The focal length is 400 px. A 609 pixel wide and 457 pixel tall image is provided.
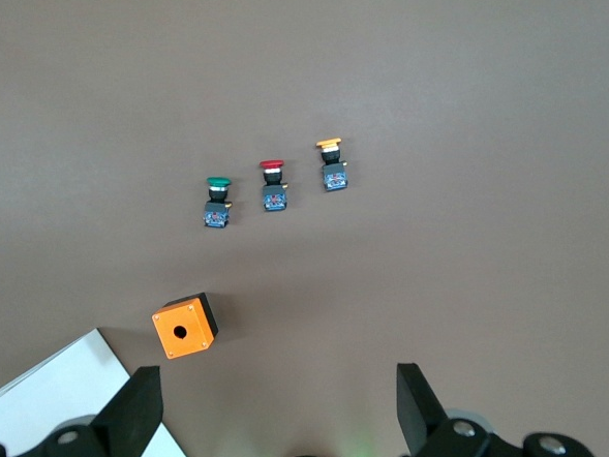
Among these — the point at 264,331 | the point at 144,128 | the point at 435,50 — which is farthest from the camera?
the point at 264,331

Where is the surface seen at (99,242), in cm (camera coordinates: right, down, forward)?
(-35.2, 2.4, 68.6)

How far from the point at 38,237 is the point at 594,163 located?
36.38 inches

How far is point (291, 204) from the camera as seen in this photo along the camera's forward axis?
0.66 m

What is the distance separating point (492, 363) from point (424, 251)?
0.23 metres

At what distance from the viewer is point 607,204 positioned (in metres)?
0.62

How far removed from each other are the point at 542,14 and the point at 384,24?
0.765 feet

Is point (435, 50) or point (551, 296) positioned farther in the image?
point (551, 296)

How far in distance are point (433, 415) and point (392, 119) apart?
1.855 feet

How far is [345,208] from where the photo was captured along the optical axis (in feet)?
2.14

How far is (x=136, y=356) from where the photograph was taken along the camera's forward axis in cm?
71.6

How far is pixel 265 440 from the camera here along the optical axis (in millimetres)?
729

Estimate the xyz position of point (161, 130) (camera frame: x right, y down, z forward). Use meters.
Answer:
(-0.232, -0.159, 0.649)

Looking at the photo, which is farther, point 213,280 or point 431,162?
point 213,280

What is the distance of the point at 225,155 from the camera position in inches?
25.55

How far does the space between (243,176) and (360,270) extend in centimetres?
24.7

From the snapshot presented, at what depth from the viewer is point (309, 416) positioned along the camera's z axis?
71.5 cm

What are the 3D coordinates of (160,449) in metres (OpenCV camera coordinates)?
(-0.250, 0.385, 0.693)

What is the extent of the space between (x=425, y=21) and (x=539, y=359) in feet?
1.91

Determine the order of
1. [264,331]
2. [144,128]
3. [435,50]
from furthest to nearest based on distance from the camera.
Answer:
[264,331] > [144,128] > [435,50]

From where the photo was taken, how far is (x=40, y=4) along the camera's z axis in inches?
24.75

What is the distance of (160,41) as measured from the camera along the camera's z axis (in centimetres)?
62.6
